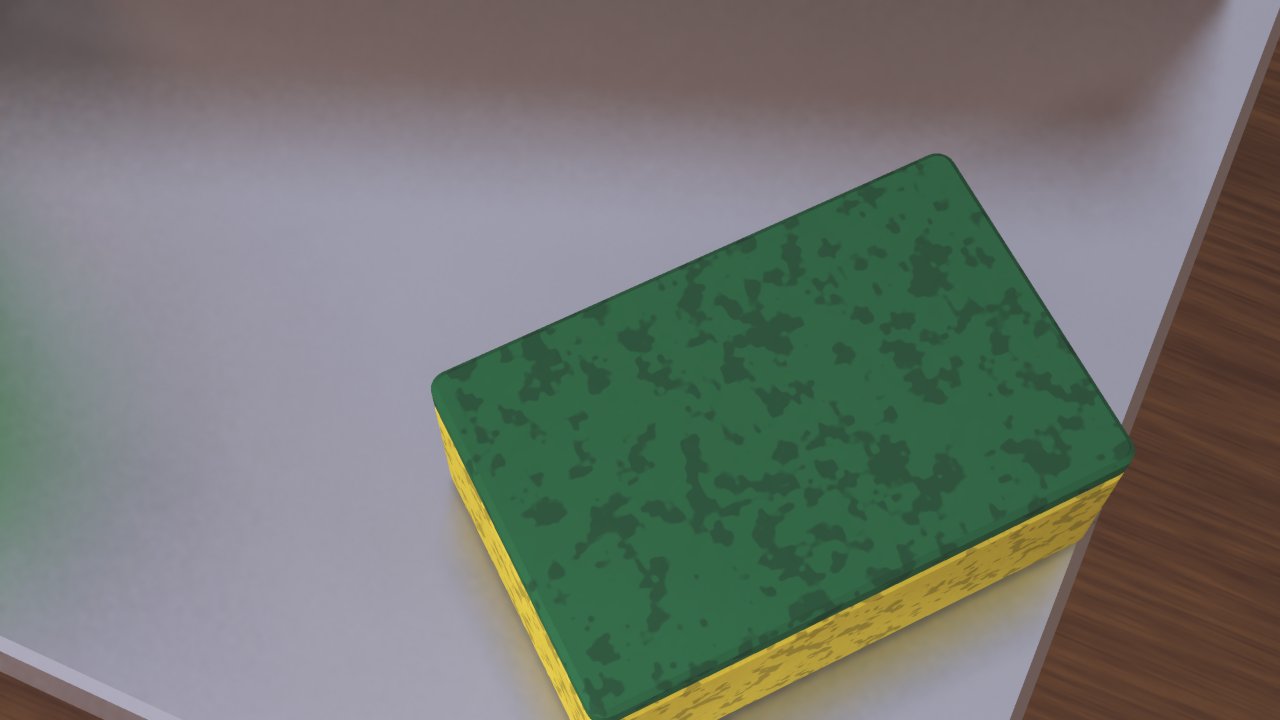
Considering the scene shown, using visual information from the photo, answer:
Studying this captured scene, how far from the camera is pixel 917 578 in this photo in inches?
11.72

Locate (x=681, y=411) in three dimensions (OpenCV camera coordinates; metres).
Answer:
(0.006, 0.008, 0.300)

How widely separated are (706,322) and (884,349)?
27 mm

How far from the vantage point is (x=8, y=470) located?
0.34 meters

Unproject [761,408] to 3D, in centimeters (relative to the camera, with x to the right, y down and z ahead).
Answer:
(1.8, 0.7, 30.0)

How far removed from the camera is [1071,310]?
349 mm

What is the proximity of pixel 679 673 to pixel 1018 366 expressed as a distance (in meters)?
0.07

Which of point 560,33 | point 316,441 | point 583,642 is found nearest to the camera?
point 583,642

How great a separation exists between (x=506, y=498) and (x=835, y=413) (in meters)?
0.05

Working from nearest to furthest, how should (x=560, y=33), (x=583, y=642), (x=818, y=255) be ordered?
(x=583, y=642)
(x=818, y=255)
(x=560, y=33)

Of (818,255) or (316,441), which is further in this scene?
(316,441)

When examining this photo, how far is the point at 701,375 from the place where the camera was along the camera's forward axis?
0.991 ft

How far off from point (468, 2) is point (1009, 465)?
0.14 meters

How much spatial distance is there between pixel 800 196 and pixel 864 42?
35 mm

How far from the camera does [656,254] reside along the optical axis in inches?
13.89

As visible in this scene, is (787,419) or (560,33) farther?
(560,33)

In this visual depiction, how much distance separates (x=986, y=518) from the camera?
29.3 centimetres

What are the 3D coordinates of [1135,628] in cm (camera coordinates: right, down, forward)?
(28.3, 15.4, 114.9)

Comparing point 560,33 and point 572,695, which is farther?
point 560,33

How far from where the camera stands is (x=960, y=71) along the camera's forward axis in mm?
368

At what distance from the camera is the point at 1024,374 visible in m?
0.30

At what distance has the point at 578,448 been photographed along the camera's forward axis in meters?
0.30

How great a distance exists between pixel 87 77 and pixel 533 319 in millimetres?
96
